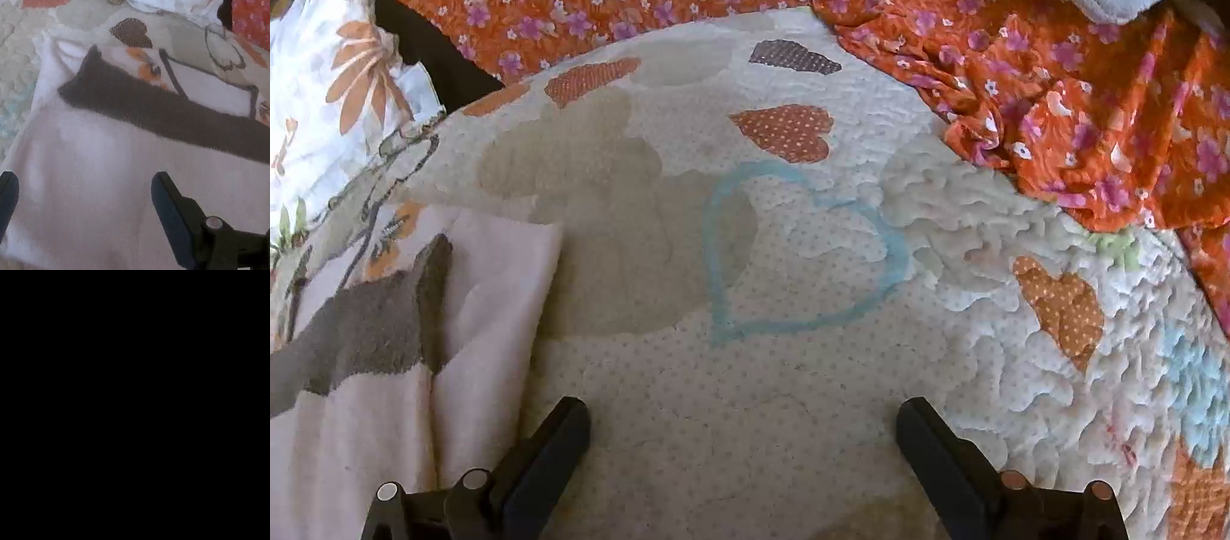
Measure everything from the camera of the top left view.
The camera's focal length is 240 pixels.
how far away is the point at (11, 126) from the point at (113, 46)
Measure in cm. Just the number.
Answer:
18.9
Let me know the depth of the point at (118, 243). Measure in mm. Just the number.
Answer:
185
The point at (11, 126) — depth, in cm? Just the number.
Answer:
20.7
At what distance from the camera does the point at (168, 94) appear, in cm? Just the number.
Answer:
28.8
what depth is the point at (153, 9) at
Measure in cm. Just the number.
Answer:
39.9
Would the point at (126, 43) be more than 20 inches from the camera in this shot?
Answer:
no
